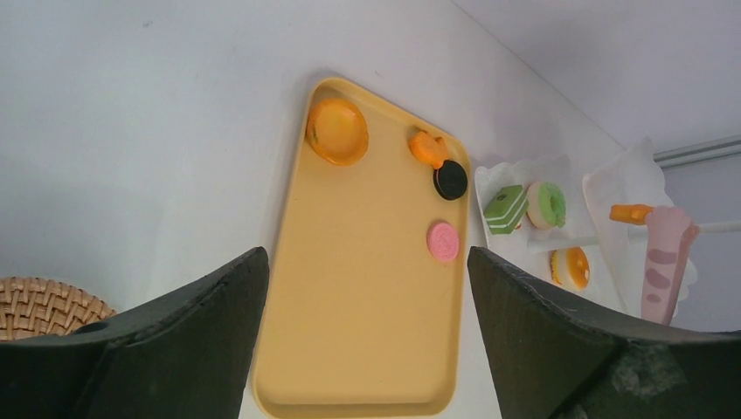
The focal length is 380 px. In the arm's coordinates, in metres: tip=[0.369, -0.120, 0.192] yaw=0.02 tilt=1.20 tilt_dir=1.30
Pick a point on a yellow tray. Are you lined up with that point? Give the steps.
Yellow tray: pixel (356, 355)
Spot straight below the gripper: (233, 276)
Gap right in the image ≈ 0.117 m
Gap up in the image ≈ -0.070 m
Image right, in the arm's axes = (cos(yaw), sin(yaw)) = (cos(0.02), sin(0.02)) = (1.000, 0.020)
Image up, in the arm's axes = (-sin(yaw), cos(yaw)) = (-0.020, 1.000)
Move = gap right × image right + gap up × image up = 0.117 × (1.000, 0.020) + (-0.070) × (-0.020, 1.000) = (0.118, -0.068) m
Target = tip + move = (0.369, -0.120) + (0.118, -0.068) = (0.487, -0.188) m
Distance to move = √(0.118² + (-0.068)²) = 0.136 m
Lined up (within 0.02 m)? 0.136 ≥ 0.02, so no
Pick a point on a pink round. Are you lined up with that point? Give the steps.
Pink round: pixel (443, 243)
Spot straight below the gripper: (233, 276)
Gap right in the image ≈ 0.227 m
Gap up in the image ≈ 0.040 m
Image right, in the arm's axes = (cos(yaw), sin(yaw)) = (cos(0.02), sin(0.02)) = (1.000, 0.020)
Image up, in the arm's axes = (-sin(yaw), cos(yaw)) = (-0.020, 1.000)
Move = gap right × image right + gap up × image up = 0.227 × (1.000, 0.020) + 0.040 × (-0.020, 1.000) = (0.226, 0.045) m
Target = tip + move = (0.369, -0.120) + (0.226, 0.045) = (0.595, -0.075) m
Distance to move = √(0.226² + 0.045²) = 0.230 m
Lined up (within 0.02 m)? 0.230 ≥ 0.02, so no
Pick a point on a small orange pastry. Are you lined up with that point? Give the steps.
Small orange pastry: pixel (428, 147)
Spot straight below the gripper: (233, 276)
Gap right in the image ≈ 0.198 m
Gap up in the image ≈ 0.145 m
Image right, in the arm's axes = (cos(yaw), sin(yaw)) = (cos(0.02), sin(0.02)) = (1.000, 0.020)
Image up, in the arm's axes = (-sin(yaw), cos(yaw)) = (-0.020, 1.000)
Move = gap right × image right + gap up × image up = 0.198 × (1.000, 0.020) + 0.145 × (-0.020, 1.000) = (0.195, 0.149) m
Target = tip + move = (0.369, -0.120) + (0.195, 0.149) = (0.564, 0.029) m
Distance to move = √(0.195² + 0.149²) = 0.245 m
Lined up (within 0.02 m)? 0.245 ≥ 0.02, so no
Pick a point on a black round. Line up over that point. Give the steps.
Black round: pixel (448, 176)
Spot straight below the gripper: (233, 276)
Gap right in the image ≈ 0.234 m
Gap up in the image ≈ 0.119 m
Image right, in the arm's axes = (cos(yaw), sin(yaw)) = (cos(0.02), sin(0.02)) = (1.000, 0.020)
Image up, in the arm's axes = (-sin(yaw), cos(yaw)) = (-0.020, 1.000)
Move = gap right × image right + gap up × image up = 0.234 × (1.000, 0.020) + 0.119 × (-0.020, 1.000) = (0.232, 0.124) m
Target = tip + move = (0.369, -0.120) + (0.232, 0.124) = (0.601, 0.004) m
Distance to move = √(0.232² + 0.124²) = 0.263 m
Lined up already (within 0.02 m)? 0.263 ≥ 0.02, so no
